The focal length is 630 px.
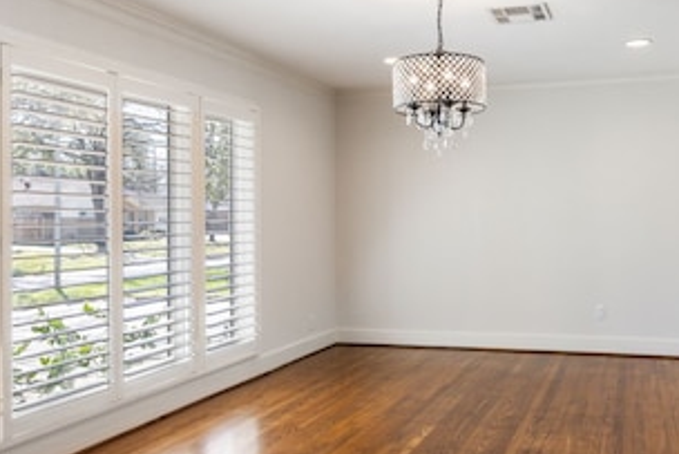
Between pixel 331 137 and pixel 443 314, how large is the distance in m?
2.18

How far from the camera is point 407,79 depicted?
3.26m

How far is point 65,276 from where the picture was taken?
384cm

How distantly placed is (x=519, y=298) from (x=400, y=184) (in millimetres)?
1682

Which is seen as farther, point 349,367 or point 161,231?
point 349,367

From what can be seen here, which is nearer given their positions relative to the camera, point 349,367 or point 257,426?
point 257,426

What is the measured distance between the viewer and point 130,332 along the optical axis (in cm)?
424

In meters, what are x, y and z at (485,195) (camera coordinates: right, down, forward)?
(1.49, -0.32, 6.14)

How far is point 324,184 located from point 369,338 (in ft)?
5.49

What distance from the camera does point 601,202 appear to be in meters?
5.65

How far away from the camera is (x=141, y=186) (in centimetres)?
433

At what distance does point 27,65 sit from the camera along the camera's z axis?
364cm

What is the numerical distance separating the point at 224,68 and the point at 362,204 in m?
2.20

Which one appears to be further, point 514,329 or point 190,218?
point 514,329

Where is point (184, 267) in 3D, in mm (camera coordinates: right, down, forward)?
(-1020, 273, 4658)

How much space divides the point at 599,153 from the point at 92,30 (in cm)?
423

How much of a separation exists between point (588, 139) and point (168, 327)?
156 inches

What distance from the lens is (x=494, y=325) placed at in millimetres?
6134

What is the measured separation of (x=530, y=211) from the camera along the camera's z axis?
5.96m

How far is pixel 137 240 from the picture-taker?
430cm

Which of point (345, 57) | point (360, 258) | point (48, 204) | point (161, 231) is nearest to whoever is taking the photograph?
point (48, 204)

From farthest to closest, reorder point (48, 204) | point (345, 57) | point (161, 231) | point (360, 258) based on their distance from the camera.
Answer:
point (360, 258), point (345, 57), point (161, 231), point (48, 204)

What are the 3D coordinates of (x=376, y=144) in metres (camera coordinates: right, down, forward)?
(0.43, -0.87, 6.61)
